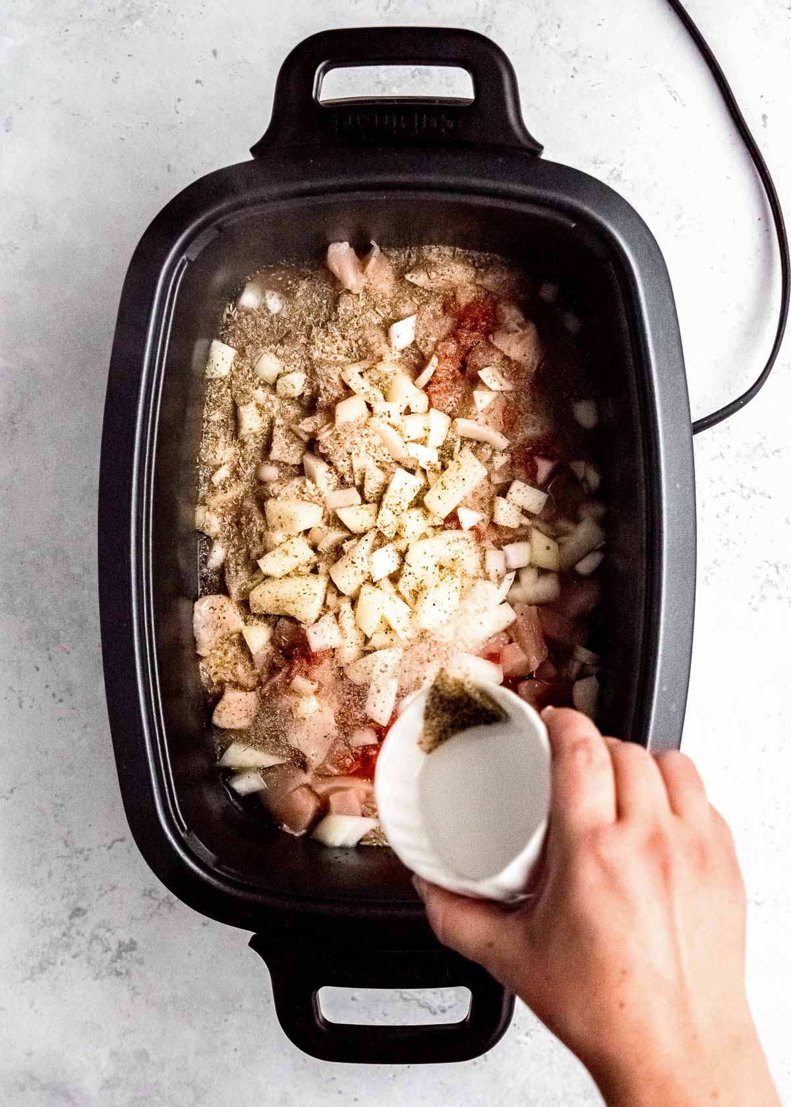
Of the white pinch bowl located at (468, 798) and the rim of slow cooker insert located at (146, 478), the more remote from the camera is the rim of slow cooker insert.
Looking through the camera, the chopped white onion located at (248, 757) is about 27 in away.
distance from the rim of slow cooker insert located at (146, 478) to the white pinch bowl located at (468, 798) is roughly 8 in
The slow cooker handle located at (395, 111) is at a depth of 24 in.
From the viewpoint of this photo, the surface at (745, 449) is 27 in away.
